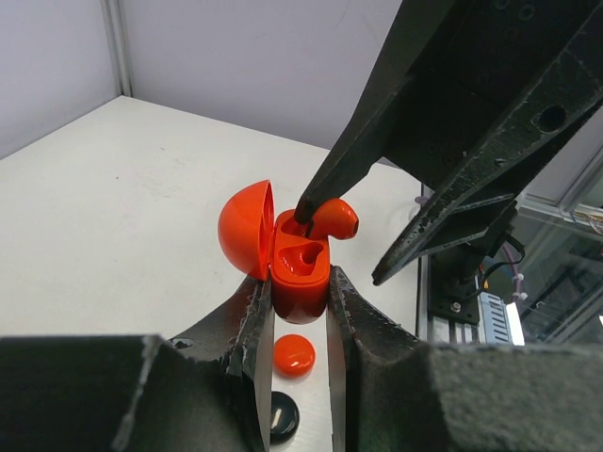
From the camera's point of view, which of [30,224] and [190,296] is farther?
[30,224]

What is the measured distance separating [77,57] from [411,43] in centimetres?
81.1

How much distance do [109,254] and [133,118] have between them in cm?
40.3

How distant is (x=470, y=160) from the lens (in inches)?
5.02

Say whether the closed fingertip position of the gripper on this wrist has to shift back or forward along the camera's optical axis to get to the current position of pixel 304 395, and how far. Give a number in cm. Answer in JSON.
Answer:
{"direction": "forward", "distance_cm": 24.1}

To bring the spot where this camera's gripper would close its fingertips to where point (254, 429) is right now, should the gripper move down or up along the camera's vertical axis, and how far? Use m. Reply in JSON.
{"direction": "down", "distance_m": 0.024}

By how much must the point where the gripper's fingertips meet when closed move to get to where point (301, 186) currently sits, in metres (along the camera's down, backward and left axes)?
(-0.096, -0.527, 0.000)

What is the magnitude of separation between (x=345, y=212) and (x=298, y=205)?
0.75 inches

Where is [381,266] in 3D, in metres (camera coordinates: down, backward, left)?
(0.013, -0.131, -0.028)

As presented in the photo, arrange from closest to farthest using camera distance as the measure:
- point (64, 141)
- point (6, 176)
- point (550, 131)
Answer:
point (550, 131)
point (6, 176)
point (64, 141)

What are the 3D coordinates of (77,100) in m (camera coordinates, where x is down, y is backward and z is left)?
(-0.267, -0.753, 0.462)

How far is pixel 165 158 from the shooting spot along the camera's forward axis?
0.68 m

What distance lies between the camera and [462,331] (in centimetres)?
48.8

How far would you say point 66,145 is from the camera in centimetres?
66.6

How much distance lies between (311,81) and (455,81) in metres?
0.65

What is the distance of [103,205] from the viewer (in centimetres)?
56.2

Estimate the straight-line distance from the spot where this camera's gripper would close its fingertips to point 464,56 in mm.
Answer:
112

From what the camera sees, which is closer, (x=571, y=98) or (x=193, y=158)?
(x=571, y=98)

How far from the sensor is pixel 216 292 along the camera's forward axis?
1.551ft

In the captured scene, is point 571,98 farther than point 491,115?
No

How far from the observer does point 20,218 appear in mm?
515

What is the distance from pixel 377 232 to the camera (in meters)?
0.61

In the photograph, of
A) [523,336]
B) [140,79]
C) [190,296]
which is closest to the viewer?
[190,296]

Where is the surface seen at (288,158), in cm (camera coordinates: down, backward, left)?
(-14.3, -74.3, 2.6)

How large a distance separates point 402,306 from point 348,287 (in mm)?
415

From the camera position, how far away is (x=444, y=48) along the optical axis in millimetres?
149

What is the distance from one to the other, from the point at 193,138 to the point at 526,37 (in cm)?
69.0
